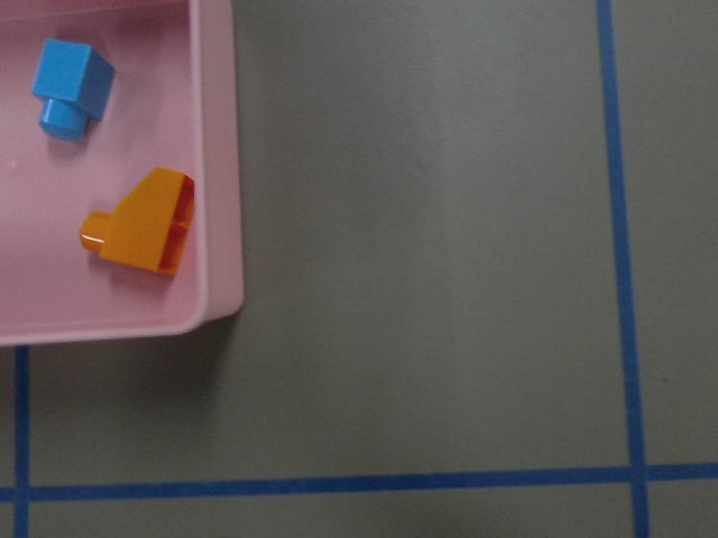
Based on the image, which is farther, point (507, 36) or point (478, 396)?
point (507, 36)

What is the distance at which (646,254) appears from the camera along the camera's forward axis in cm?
33.8

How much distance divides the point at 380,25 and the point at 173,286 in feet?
0.746

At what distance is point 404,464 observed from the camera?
1.085ft

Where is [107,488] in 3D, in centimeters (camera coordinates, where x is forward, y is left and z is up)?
(33.5, 16.4, -14.3)

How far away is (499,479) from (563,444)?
4.6 cm

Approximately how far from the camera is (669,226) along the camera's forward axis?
0.339 m

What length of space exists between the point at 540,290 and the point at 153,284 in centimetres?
25.5

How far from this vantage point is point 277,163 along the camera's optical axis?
0.351m

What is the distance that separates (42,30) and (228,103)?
15.4 centimetres

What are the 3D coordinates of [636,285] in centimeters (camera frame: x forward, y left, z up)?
(33.7, -17.9, -1.2)

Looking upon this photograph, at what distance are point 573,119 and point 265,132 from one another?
208 mm

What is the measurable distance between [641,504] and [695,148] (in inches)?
9.21

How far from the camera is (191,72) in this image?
0.359 metres

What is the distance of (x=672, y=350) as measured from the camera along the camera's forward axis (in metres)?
0.332

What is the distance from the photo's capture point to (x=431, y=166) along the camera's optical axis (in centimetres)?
34.8

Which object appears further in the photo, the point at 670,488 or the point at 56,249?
the point at 56,249

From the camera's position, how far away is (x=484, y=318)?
1.107 feet

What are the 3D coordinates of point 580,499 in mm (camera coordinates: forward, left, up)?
(326, -139, -146)

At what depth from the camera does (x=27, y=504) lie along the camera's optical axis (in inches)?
13.21
